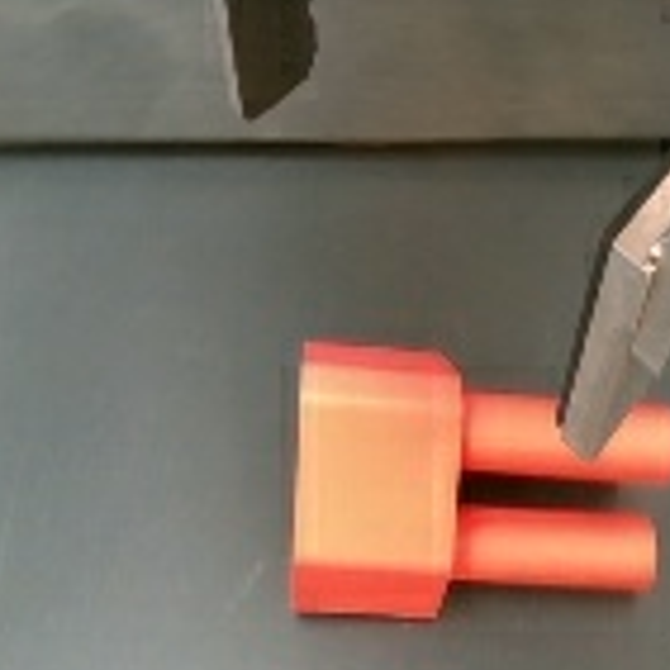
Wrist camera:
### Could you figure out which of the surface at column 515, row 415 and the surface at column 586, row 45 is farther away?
the surface at column 586, row 45

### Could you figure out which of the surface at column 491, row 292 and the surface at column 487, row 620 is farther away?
the surface at column 491, row 292

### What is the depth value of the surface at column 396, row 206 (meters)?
0.284 m

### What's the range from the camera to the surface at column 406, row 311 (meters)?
0.261 m

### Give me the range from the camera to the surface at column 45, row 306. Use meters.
0.266 m

